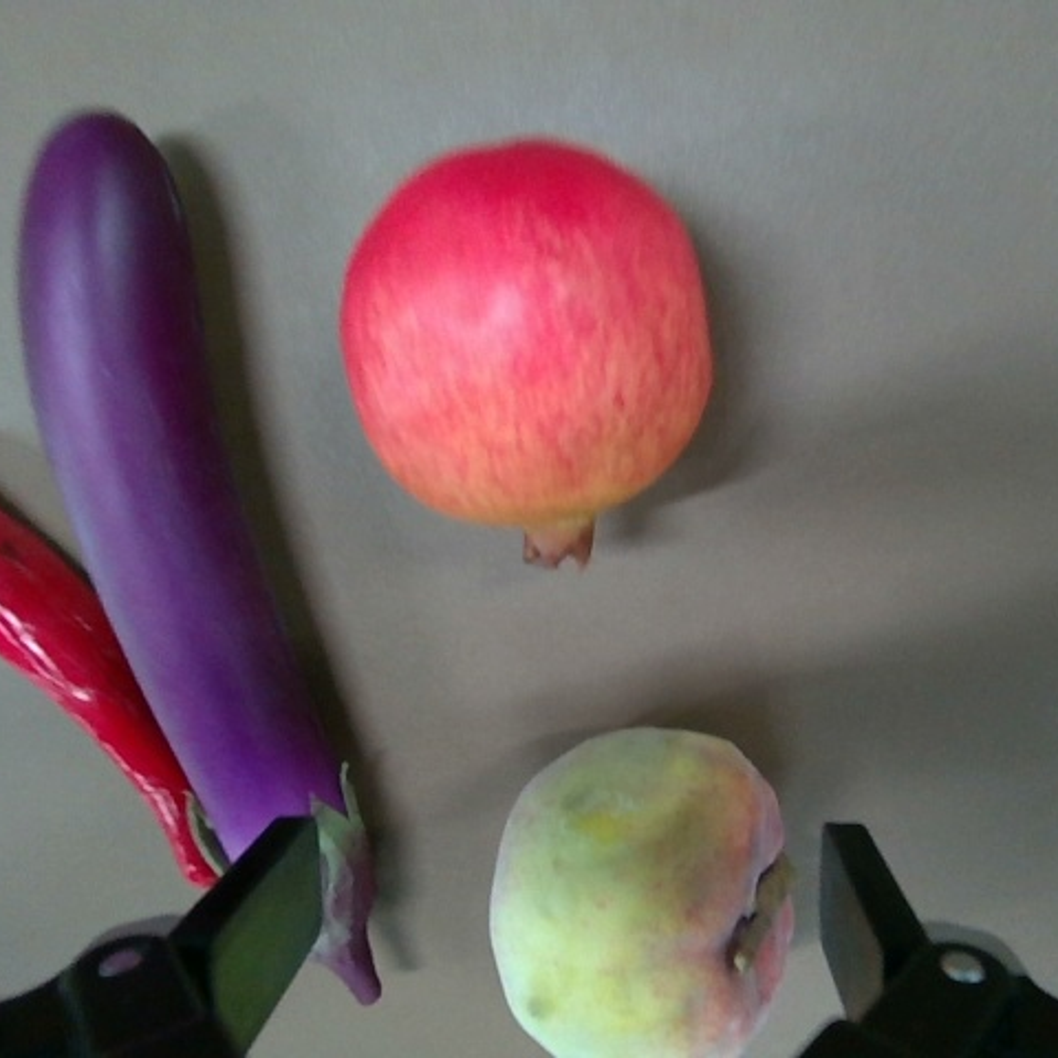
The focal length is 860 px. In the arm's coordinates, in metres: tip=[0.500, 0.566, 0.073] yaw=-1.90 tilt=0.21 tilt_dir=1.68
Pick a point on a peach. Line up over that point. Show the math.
Peach: pixel (640, 893)
Going straight down, the gripper lands at: (604, 780)
Error right in the picture: about 0.010 m
Error up in the picture: about -0.018 m
Picture right, in the arm's axes = (cos(yaw), sin(yaw)) = (cos(-1.90), sin(-1.90)) = (-0.323, -0.946)
Picture up, in the arm's axes = (-sin(yaw), cos(yaw)) = (0.946, -0.323)
Move = error right * picture right + error up * picture up = 0.010 * (-0.323, -0.946) + (-0.018) * (0.946, -0.323) = (-0.020, -0.004) m
Goal = tip + move = (0.500, 0.566) + (-0.020, -0.004) = (0.480, 0.562) m
Length of the move = sqrt((-0.020)^2 + (-0.004)^2) = 0.02040 m
Lined up before the move (within 0.02 m)? 0.02040 >= 0.02, so no
